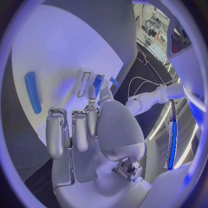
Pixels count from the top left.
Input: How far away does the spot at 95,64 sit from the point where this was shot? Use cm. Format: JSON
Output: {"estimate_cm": 13.4}
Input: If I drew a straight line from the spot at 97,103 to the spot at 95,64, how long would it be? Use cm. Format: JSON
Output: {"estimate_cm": 19.8}
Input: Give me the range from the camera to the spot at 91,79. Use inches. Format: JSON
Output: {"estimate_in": 5.5}
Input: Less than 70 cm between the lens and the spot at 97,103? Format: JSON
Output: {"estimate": true}
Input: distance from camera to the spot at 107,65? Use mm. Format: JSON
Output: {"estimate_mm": 178}
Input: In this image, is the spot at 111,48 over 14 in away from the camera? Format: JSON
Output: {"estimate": false}
